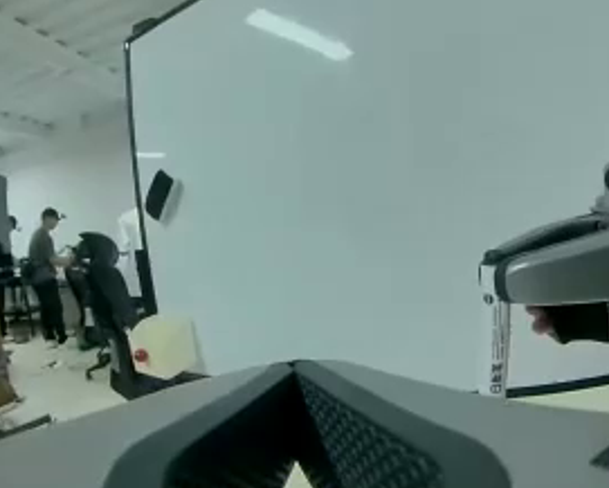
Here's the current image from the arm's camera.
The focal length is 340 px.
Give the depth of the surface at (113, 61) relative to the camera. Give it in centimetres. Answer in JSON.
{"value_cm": 287.6}
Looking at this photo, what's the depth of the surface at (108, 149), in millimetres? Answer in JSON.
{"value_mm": 3893}
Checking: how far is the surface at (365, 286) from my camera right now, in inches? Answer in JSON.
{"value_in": 23.3}
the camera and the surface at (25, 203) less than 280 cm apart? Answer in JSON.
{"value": false}
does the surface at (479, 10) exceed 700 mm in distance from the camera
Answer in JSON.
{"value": false}
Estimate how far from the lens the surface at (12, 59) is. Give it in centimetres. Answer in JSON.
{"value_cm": 225.7}
